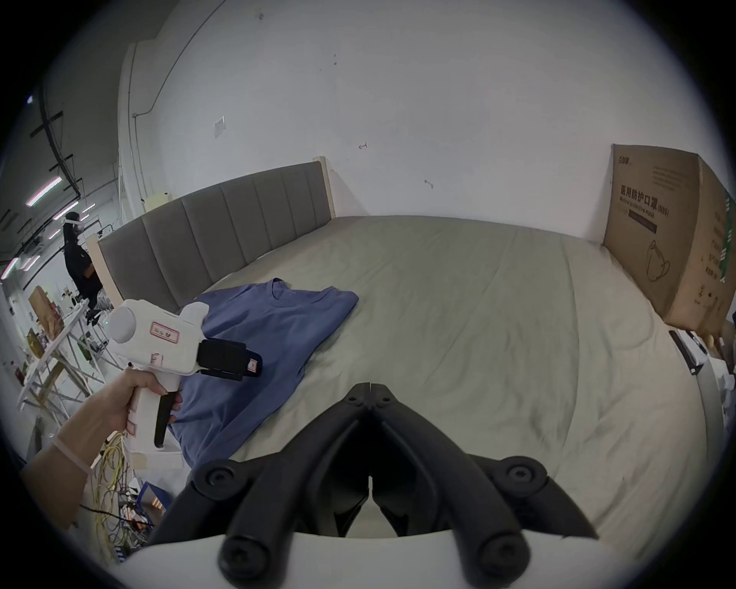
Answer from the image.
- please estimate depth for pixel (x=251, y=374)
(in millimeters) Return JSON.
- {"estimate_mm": 280}
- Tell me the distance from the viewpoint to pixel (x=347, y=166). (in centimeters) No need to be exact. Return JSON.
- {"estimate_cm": 107}
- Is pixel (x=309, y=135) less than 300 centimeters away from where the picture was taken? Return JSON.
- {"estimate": true}
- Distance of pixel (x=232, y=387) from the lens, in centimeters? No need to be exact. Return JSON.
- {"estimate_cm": 29}
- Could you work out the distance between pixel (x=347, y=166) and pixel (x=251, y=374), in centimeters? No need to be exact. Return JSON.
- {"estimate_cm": 114}
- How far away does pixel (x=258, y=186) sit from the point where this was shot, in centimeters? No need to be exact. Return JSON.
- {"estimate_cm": 77}
